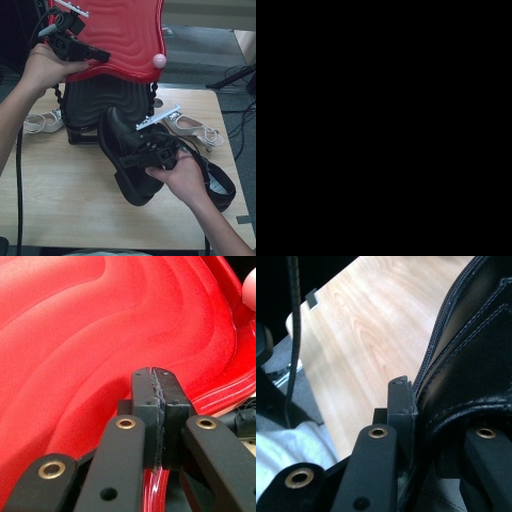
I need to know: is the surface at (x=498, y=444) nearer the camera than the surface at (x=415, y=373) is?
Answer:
yep
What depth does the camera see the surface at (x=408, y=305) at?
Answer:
approximately 37.7 centimetres
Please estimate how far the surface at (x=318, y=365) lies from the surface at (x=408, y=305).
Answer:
approximately 18.7 centimetres
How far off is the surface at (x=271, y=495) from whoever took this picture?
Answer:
approximately 5.5 centimetres
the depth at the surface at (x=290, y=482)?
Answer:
approximately 5.9 centimetres
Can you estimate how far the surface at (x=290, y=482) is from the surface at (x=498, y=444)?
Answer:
approximately 5.8 centimetres
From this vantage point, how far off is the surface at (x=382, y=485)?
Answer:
approximately 5.4 centimetres
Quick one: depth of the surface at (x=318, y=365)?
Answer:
approximately 41.7 centimetres
